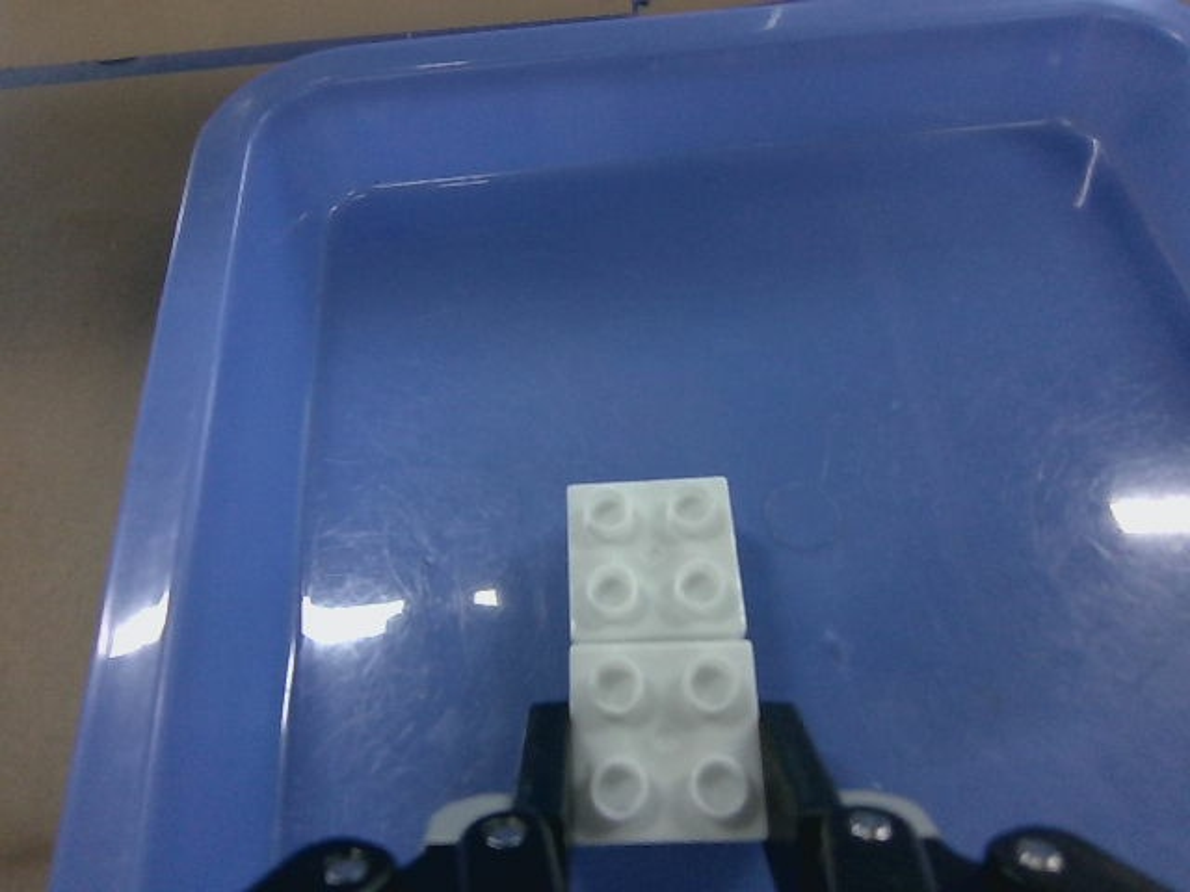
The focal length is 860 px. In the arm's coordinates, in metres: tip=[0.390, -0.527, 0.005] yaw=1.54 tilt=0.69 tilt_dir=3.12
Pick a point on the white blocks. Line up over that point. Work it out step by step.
White blocks: at (655, 653)
Going straight down, the gripper lands at: (662, 757)
Error right in the picture ≈ -0.001 m
Error up in the picture ≈ 0.014 m
Picture right, in the arm's axes = (cos(yaw), sin(yaw)) = (cos(1.54), sin(1.54)) = (0.031, 1.000)
Picture up, in the arm's axes = (-sin(yaw), cos(yaw)) = (-1.000, 0.031)
Move = error right × picture right + error up × picture up = -0.001 × (0.031, 1.000) + 0.014 × (-1.000, 0.031) = (-0.014, -0.001) m
New position = tip + move = (0.390, -0.527) + (-0.014, -0.001) = (0.376, -0.528) m
Length of the move = √((-0.014)² + (-0.001)²) = 0.014 m
Lined up before the move (within 0.02 m)? 0.014 < 0.02, so yes
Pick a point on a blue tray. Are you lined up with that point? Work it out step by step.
Blue tray: at (224, 465)
Going straight down, the gripper lands at: (662, 757)
Error right in the picture ≈ -0.088 m
Error up in the picture ≈ 0.055 m
Picture right, in the arm's axes = (cos(yaw), sin(yaw)) = (cos(1.54), sin(1.54)) = (0.031, 1.000)
Picture up, in the arm's axes = (-sin(yaw), cos(yaw)) = (-1.000, 0.031)
Move = error right × picture right + error up × picture up = -0.088 × (0.031, 1.000) + 0.055 × (-1.000, 0.031) = (-0.058, -0.086) m
New position = tip + move = (0.390, -0.527) + (-0.058, -0.086) = (0.332, -0.613) m
Length of the move = √((-0.058)² + (-0.086)²) = 0.104 m
Lined up (within 0.02 m)? 0.104 ≥ 0.02, so no
